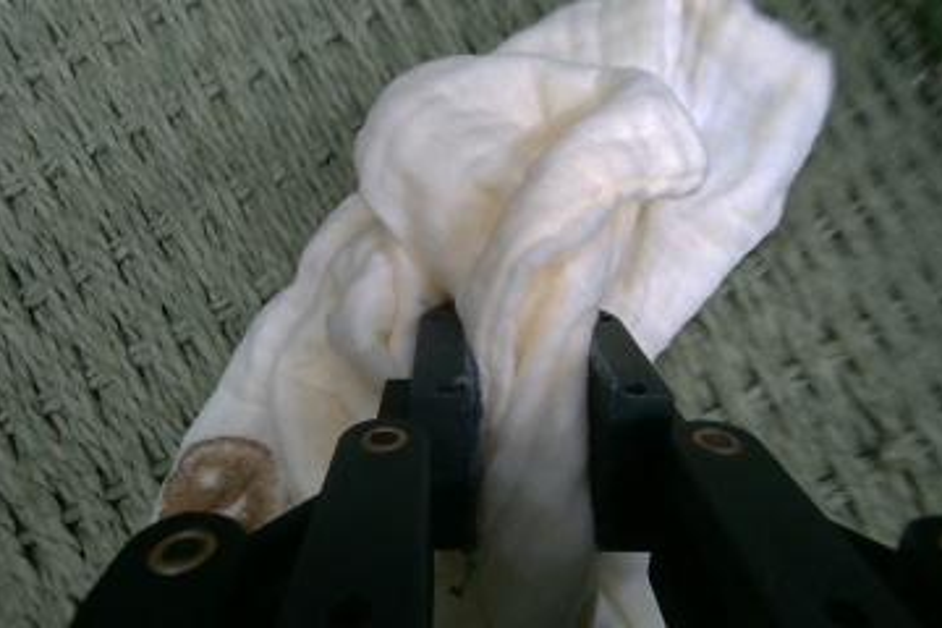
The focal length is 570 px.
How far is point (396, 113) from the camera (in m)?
0.099
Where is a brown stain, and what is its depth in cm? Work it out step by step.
Position in the image: (223, 474)
Opposite edges: (174, 473), (272, 487)
Size in pixels = √((272 − 174)² + (487 − 473)²) = 99 px
True size ≈ 1.8 cm
Distance = focal length × true size / size in pixels = 570 × 1.8 / 99 = 10.4 cm
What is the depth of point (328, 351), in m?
0.107
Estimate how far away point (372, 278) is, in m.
0.101
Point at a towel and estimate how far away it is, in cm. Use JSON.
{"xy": [579, 160], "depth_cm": 8.8}
